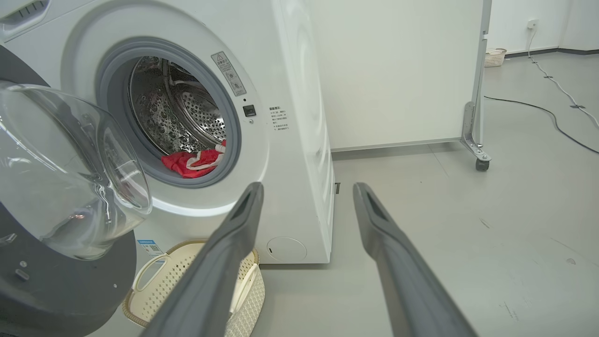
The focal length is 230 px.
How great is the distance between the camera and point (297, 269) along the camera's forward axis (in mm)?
620

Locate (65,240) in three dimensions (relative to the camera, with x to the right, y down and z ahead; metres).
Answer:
(-0.283, 0.068, 0.268)

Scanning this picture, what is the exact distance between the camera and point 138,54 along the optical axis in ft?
1.349

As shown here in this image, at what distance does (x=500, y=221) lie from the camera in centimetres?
58.0

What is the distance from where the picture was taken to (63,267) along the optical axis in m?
0.264

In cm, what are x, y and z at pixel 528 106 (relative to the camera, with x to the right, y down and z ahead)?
(117.7, -40.0, 111.0)

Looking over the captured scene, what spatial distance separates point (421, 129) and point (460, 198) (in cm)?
33.9

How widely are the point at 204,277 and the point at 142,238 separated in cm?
73.8

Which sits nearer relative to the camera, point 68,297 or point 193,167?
point 68,297

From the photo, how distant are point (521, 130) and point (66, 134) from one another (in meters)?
1.425

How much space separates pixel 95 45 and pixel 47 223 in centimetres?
36.8

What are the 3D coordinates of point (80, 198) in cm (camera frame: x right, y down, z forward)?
(-28.1, 1.7, 28.7)

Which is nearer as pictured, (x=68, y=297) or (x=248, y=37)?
(x=68, y=297)

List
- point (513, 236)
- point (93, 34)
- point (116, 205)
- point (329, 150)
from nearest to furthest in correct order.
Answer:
1. point (116, 205)
2. point (93, 34)
3. point (513, 236)
4. point (329, 150)

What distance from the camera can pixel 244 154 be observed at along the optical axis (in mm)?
477

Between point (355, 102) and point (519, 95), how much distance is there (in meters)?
1.105

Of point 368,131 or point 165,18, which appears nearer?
point 165,18

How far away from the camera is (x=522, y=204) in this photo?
0.604 m

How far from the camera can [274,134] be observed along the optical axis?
1.405ft

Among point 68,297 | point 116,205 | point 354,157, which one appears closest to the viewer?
point 68,297

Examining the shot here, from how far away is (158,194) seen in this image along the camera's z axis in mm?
576

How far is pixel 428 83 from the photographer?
81.9 cm

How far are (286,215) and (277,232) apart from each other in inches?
2.43
